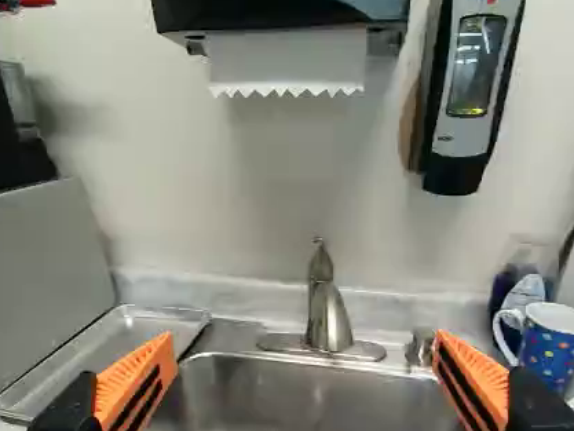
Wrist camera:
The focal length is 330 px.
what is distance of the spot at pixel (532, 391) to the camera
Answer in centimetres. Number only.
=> 11.0
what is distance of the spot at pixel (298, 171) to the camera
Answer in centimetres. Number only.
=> 66.1
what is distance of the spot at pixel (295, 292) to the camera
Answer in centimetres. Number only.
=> 70.4
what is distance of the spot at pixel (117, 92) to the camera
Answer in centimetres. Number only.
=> 69.2
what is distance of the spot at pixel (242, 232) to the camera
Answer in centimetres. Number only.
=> 72.1
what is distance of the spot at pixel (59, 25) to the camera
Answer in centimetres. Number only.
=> 67.9
